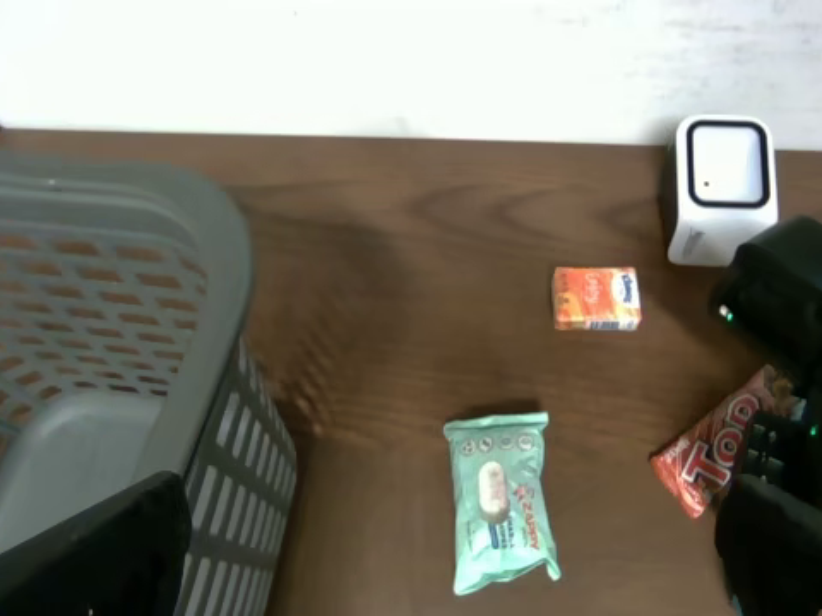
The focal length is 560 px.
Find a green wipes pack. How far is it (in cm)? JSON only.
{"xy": [497, 444], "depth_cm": 43.0}
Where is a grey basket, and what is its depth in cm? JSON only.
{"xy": [81, 385], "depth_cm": 45.7}
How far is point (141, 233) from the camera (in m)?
0.260
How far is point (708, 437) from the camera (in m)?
0.454
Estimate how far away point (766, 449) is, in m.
0.323
